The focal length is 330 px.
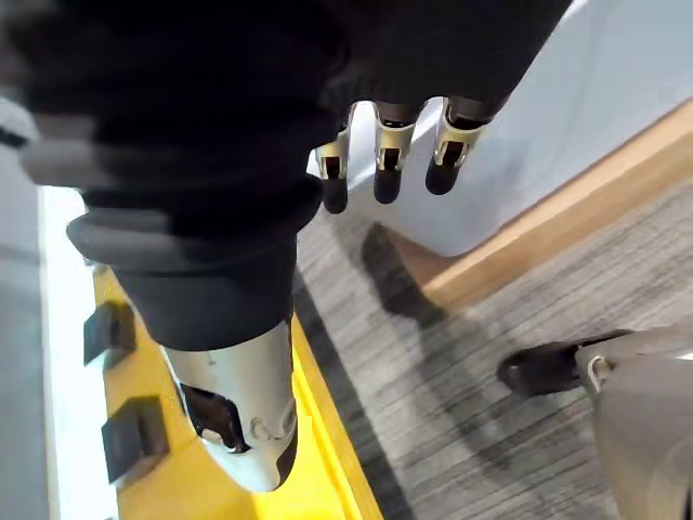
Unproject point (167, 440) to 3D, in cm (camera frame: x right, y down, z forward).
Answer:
(-28.8, 28.8, 55.4)

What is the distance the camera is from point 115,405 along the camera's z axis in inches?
25.37

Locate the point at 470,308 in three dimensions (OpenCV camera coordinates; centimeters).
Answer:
(23.5, 6.7, 58.0)

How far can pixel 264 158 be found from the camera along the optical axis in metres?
0.048

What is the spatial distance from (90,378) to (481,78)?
866 millimetres

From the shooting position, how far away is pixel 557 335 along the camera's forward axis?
0.512 metres

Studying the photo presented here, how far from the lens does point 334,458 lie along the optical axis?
420 millimetres

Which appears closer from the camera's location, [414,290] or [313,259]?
[414,290]

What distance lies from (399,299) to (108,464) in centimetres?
58.7

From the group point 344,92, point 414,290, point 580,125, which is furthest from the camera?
point 414,290

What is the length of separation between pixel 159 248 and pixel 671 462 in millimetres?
177

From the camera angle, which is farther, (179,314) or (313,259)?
(313,259)

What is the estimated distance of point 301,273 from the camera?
0.788m

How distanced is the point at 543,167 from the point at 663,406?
25.1cm

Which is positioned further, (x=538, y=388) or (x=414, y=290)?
(x=414, y=290)

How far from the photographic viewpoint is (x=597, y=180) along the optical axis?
1.216 ft

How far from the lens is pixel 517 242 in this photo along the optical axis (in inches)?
16.02

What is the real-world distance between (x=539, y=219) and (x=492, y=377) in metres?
0.284

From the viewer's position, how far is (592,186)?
1.215 feet

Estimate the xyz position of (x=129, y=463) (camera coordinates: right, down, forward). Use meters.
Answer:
(-0.337, 0.313, 0.528)

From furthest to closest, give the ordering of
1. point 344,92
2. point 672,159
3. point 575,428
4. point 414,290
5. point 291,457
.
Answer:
point 414,290 → point 575,428 → point 672,159 → point 291,457 → point 344,92

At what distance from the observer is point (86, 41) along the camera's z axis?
0.032 meters

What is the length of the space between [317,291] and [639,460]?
0.647 metres
